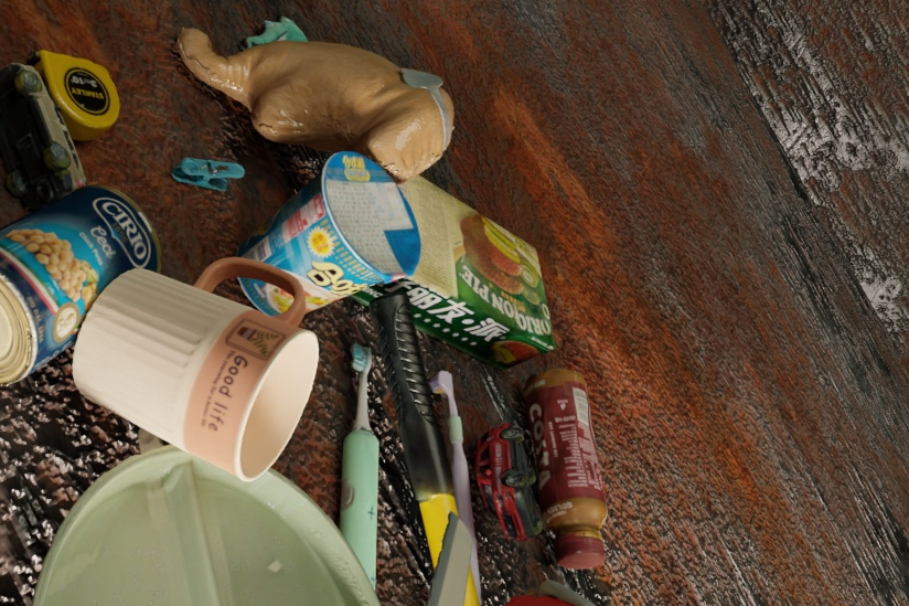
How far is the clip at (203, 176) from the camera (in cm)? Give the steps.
Edges: (171, 170), (241, 177)
Physical size across the line of sight ~ 5.1 cm
Size in the image = sqrt((241 - 171)**2 + (177 - 170)**2) = 70 px
Focal length ~ 1010 px
Distance from the camera = focal length * physical size / size in the image = 1010 * 5.1 / 70 = 73.6 cm
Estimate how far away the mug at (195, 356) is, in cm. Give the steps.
Edges: (96, 298), (306, 405)
Physical size across the line of sight ~ 12.8 cm
Size in the image = sqrt((306 - 96)**2 + (405 - 298)**2) = 236 px
Distance from the camera = focal length * physical size / size in the image = 1010 * 12.8 / 236 = 54.8 cm
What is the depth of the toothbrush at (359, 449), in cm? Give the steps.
Edges: (362, 344), (362, 567)
Physical size across the line of sight ~ 15.6 cm
Size in the image = 567 - 344 = 223 px
Distance from the camera = focal length * physical size / size in the image = 1010 * 15.6 / 223 = 70.7 cm
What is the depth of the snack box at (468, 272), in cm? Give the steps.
Edges: (403, 184), (554, 348)
Physical size across the line of sight ~ 19.6 cm
Size in the image = sqrt((554 - 403)**2 + (348 - 184)**2) = 223 px
Distance from the camera = focal length * physical size / size in the image = 1010 * 19.6 / 223 = 88.8 cm
